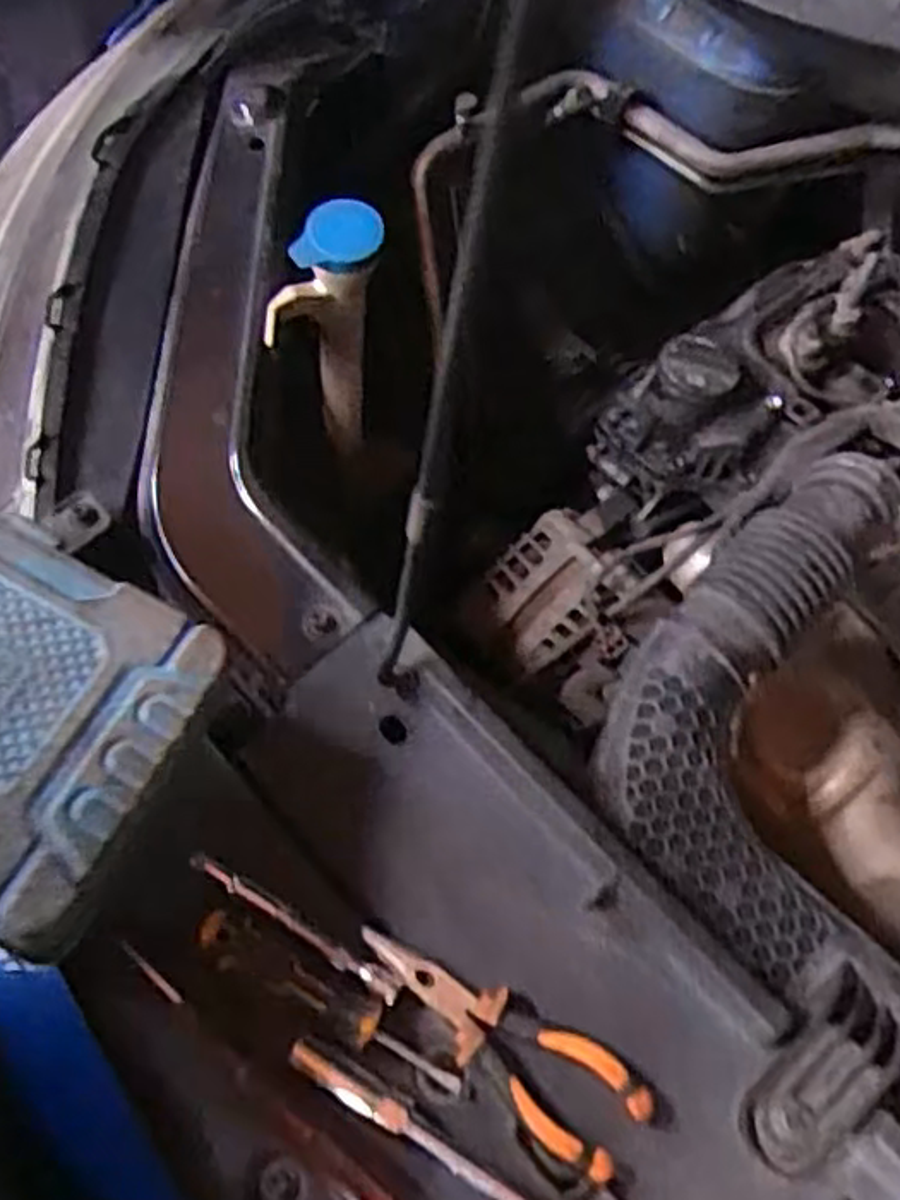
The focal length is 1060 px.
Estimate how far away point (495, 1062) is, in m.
0.519
